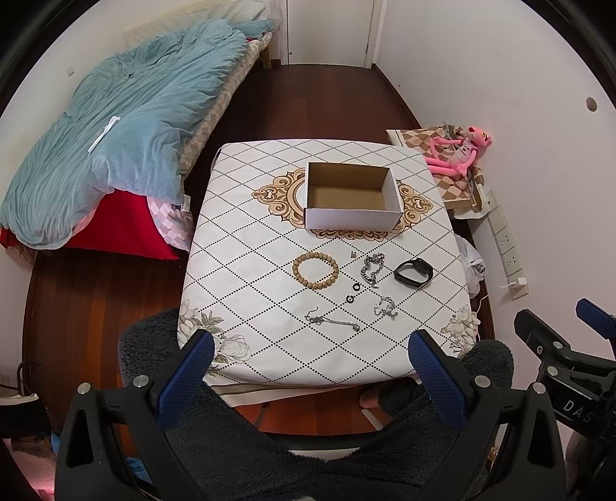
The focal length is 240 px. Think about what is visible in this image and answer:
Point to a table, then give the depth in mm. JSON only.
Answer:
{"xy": [246, 239], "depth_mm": 453}

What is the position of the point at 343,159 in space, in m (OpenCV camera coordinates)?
(0.084, -0.257, 0.553)

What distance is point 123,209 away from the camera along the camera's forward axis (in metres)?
0.510

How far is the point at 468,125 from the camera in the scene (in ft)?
2.567

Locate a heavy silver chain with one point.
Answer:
[372, 269]

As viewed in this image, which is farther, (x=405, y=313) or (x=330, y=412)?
(x=330, y=412)

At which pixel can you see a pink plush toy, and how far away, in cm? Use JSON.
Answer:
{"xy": [460, 150], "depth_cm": 77.7}

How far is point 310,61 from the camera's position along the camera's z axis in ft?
5.856

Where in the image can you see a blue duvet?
(123, 127)

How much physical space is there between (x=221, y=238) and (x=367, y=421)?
754 mm

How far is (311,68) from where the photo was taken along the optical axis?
176.3cm

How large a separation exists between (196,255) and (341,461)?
1.515 feet

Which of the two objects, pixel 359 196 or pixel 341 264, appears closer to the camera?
pixel 341 264

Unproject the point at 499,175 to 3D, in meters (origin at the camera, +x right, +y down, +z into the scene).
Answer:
(0.749, -0.342, 0.661)

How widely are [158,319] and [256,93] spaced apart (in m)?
1.818

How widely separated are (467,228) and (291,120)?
1.209 metres

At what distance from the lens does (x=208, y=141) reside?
1.226 m

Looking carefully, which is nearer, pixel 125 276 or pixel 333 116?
pixel 125 276

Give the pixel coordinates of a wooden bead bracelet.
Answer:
(316, 270)

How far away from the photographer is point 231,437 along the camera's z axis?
0.911ft

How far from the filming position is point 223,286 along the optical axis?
413 mm

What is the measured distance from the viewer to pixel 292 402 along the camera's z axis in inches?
27.87

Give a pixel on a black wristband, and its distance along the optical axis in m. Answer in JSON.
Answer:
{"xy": [414, 273], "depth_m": 0.434}
